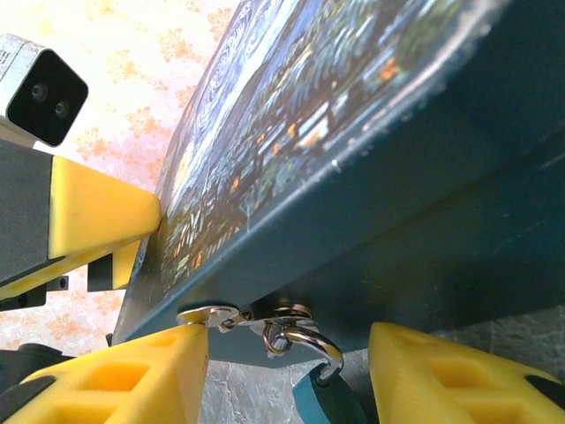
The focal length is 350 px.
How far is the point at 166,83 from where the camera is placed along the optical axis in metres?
0.603

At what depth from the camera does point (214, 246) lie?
0.226 feet

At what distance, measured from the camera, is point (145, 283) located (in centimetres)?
12.0

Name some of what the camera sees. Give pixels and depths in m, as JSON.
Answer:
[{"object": "tiny teal-blue padlock", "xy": [317, 400], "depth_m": 0.103}, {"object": "silvery fitting", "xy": [287, 313], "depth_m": 0.088}, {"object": "tilted blue-and-yellow starry-print box", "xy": [353, 177], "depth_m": 0.042}]

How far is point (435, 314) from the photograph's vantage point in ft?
0.290

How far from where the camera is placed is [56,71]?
17.9 cm

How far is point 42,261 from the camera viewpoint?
0.108 m

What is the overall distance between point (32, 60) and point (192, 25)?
0.492 m

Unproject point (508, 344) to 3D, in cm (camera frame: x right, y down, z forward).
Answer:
(5.4, 3.3, 8.4)

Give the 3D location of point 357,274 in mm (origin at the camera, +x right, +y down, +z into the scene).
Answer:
(15, 14, 72)

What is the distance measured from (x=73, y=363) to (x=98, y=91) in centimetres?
61.3

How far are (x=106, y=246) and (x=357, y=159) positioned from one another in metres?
0.111

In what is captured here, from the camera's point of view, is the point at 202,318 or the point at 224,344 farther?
the point at 224,344

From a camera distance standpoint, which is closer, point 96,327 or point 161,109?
point 161,109

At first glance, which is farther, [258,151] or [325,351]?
[325,351]

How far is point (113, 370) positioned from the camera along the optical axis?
2.82 inches

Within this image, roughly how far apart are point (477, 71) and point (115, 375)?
0.083 meters

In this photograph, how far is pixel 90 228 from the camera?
0.382 feet
